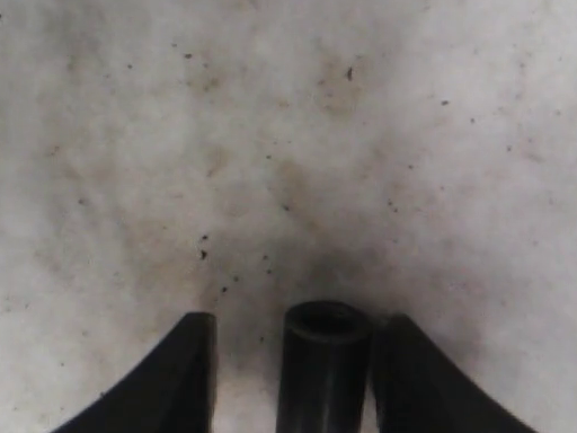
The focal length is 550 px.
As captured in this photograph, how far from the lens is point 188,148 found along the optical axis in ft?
0.384

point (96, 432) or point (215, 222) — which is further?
point (215, 222)

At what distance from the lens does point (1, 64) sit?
0.118m

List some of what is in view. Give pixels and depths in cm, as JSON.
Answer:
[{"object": "sleeve", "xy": [319, 411], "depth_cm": 11.1}, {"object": "bench", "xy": [262, 116], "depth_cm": 11.3}]

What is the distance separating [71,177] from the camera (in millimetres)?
123

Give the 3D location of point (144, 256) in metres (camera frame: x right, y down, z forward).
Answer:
(-0.032, 0.009, 0.125)

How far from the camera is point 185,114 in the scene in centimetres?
11.5

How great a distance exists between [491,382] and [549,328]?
1.7 centimetres

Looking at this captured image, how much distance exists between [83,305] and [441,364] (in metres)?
0.082

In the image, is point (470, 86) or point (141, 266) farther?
point (141, 266)

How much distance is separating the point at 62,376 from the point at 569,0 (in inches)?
5.33

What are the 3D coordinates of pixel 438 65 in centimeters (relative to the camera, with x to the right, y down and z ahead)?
(2.9, -2.9, 10.5)

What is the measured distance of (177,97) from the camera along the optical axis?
0.114 meters

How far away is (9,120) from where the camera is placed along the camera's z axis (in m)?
0.121

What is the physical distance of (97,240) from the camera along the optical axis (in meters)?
0.126

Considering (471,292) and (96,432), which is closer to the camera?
(96,432)

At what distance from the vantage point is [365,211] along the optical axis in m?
0.115
